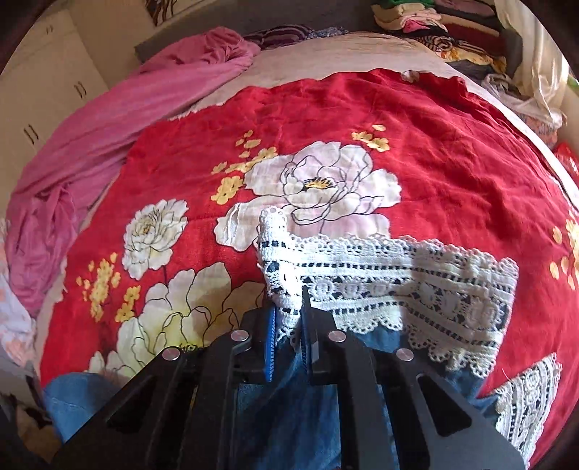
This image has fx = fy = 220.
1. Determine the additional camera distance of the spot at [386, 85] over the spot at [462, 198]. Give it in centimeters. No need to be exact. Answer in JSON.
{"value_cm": 15}
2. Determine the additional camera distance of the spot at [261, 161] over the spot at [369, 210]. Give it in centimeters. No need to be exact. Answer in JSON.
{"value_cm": 7}
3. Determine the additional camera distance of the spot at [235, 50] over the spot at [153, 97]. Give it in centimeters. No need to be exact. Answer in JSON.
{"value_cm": 21}
